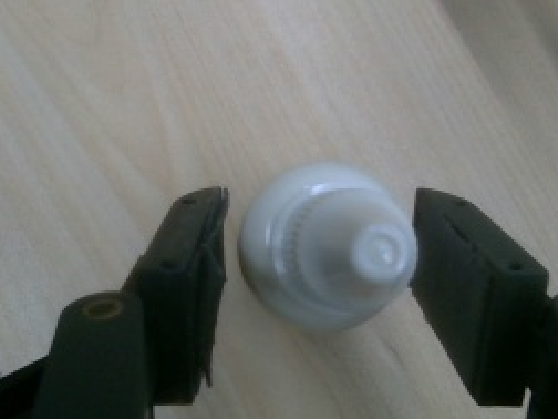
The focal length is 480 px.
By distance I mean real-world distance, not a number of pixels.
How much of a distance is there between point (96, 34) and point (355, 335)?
0.11 meters

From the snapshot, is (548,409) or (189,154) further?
(189,154)

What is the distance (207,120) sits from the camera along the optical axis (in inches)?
5.25

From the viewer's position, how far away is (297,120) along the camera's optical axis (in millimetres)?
135

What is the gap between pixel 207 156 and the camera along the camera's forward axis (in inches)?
5.24

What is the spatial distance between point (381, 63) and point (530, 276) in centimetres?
8.6

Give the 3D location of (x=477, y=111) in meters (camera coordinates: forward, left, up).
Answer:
(0.139, -0.058, 0.028)

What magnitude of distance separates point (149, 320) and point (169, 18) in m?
0.09

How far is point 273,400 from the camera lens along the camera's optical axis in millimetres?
132

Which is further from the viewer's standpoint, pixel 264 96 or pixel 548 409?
pixel 264 96

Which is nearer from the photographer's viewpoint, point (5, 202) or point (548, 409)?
point (548, 409)

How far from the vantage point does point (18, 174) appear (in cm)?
12.9

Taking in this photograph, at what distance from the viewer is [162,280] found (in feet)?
0.23

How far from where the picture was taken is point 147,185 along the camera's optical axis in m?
0.13

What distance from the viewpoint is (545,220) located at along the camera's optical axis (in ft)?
0.46

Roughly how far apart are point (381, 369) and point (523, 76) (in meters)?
0.09

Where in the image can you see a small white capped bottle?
(326,247)

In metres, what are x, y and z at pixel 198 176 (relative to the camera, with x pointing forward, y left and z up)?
(0.133, 0.022, 0.009)
